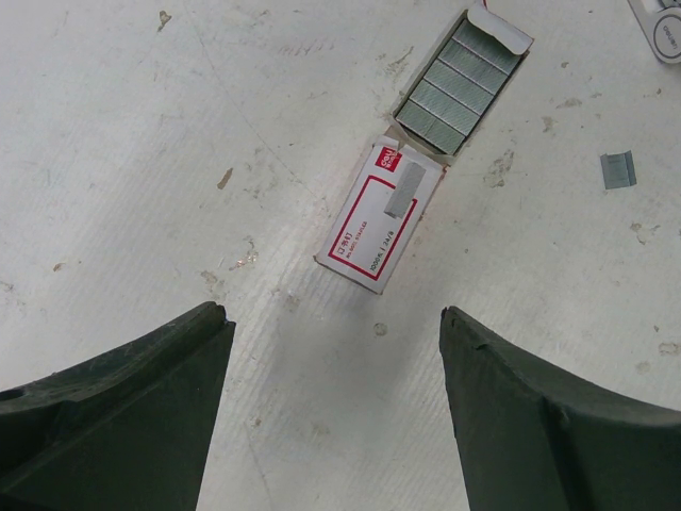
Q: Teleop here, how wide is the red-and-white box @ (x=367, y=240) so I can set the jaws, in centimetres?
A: 3.4 cm
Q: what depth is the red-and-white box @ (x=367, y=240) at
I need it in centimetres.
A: 21.0 cm
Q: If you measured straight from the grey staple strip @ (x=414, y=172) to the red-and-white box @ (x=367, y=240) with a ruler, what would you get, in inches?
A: 1.5 in
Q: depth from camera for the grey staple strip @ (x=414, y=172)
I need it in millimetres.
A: 214 mm
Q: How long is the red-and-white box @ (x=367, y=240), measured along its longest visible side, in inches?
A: 2.6 in
